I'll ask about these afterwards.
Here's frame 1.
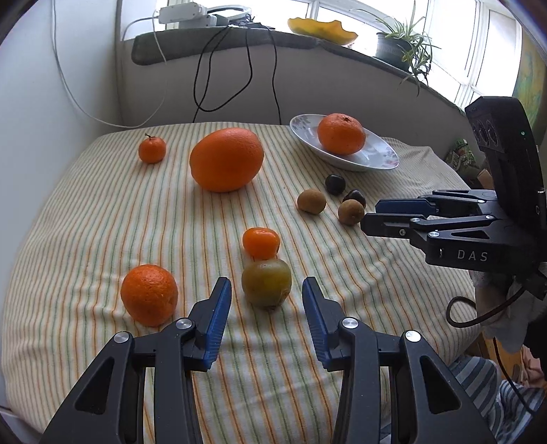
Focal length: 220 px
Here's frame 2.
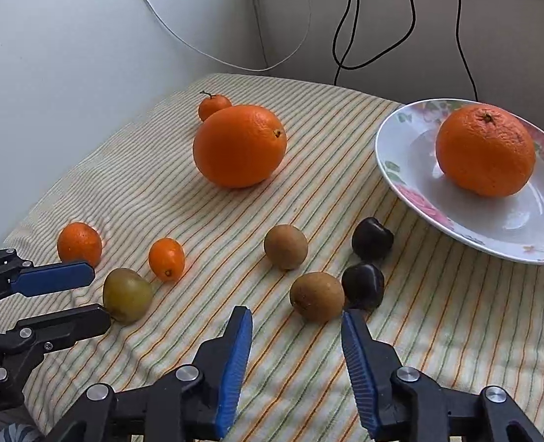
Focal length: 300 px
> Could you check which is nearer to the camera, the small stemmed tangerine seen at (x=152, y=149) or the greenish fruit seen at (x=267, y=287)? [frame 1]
the greenish fruit
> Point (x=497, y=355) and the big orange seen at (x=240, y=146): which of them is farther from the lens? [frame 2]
the big orange seen at (x=240, y=146)
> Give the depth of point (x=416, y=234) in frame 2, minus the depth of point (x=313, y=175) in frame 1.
-8.9 centimetres
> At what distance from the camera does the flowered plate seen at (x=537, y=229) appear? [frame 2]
14.3 centimetres
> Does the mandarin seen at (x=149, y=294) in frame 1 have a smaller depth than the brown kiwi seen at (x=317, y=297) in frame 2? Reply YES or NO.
YES
